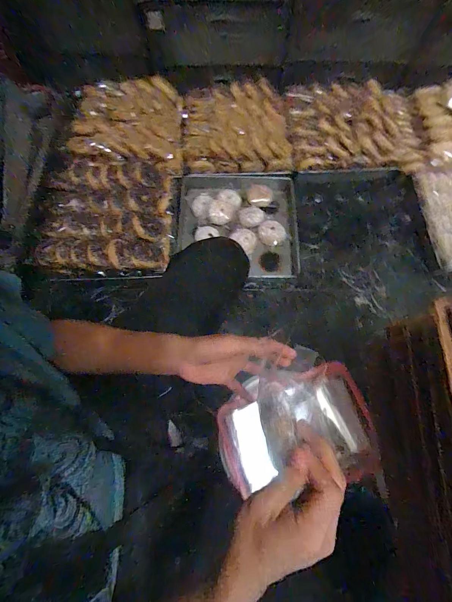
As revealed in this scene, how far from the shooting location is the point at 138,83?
1.10 metres

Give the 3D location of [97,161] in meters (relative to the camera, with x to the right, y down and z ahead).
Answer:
(-0.449, -0.487, 1.030)

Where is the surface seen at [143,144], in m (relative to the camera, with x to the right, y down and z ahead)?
(-0.292, -0.558, 1.048)

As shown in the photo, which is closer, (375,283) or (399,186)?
(375,283)

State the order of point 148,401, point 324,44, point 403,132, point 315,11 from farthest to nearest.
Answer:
point 403,132 → point 324,44 → point 315,11 → point 148,401

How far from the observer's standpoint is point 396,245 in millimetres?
1060

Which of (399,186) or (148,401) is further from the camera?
(399,186)

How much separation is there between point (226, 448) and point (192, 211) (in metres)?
0.83

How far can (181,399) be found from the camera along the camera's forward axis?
1.612 ft

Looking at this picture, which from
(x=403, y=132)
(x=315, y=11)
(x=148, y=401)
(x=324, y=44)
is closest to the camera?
(x=148, y=401)

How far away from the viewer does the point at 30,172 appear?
3.394ft

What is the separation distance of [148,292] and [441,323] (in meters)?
0.84

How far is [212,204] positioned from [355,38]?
78.1 cm

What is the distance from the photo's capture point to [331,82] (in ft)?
3.83

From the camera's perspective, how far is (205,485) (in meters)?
0.46

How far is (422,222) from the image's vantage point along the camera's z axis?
1.05m

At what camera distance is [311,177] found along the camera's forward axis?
3.769 ft

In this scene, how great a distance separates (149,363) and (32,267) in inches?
29.39

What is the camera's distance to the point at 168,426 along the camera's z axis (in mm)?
468

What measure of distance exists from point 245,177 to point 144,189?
0.39 metres

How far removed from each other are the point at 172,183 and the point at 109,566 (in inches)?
41.81

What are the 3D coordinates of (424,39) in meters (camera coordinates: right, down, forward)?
(0.742, -0.980, 1.103)

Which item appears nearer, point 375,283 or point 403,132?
point 375,283
